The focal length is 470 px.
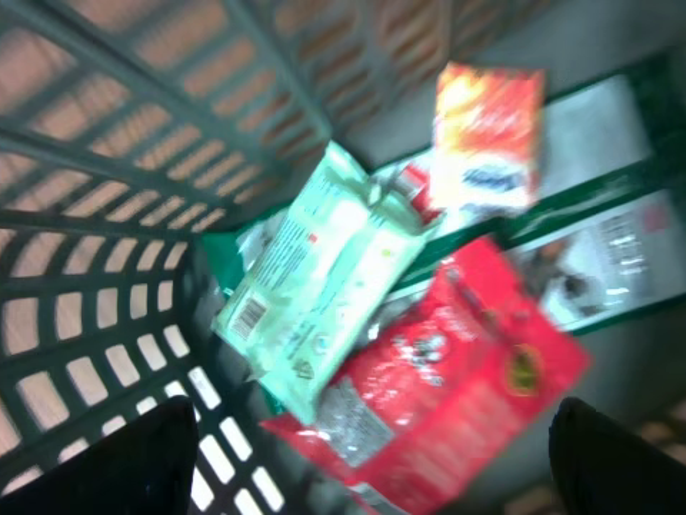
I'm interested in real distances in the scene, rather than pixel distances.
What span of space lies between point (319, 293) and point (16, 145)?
0.146 meters

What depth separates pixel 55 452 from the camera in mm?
182

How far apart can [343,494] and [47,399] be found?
17.4cm

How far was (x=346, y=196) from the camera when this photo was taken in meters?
0.247

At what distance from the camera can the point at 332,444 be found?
0.254 m

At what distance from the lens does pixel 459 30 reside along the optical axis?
0.222m

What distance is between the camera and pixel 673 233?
0.248m

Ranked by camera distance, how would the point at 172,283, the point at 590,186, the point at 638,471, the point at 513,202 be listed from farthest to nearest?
the point at 172,283, the point at 590,186, the point at 513,202, the point at 638,471

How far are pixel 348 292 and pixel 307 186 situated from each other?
0.213 feet

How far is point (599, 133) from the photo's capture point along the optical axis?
0.828 feet

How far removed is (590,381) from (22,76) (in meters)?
0.288

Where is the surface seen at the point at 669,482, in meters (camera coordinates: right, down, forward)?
(0.044, 0.030, 0.059)

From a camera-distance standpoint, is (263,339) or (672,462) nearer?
(672,462)

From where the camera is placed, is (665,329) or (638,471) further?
(665,329)

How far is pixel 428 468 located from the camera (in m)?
0.250

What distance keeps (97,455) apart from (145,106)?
11.1 cm

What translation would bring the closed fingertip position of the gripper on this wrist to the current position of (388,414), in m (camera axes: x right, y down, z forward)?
(0.019, 0.049, 0.151)

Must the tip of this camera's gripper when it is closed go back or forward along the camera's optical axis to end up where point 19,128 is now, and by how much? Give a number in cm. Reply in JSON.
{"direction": "forward", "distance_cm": 3.2}

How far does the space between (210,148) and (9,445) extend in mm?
131

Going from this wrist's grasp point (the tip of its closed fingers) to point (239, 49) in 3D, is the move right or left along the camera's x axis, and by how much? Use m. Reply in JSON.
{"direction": "left", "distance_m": 0.037}

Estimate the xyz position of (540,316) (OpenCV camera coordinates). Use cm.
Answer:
(11.1, 3.3, 25.4)

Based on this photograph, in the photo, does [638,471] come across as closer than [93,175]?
Yes

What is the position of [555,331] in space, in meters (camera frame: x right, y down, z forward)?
(0.120, 0.042, 0.256)

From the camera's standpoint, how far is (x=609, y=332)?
10.14 inches

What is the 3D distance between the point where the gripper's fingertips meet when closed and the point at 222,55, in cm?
11.6

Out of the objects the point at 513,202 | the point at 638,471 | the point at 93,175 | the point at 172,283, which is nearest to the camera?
the point at 638,471

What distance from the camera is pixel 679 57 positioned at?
249 millimetres
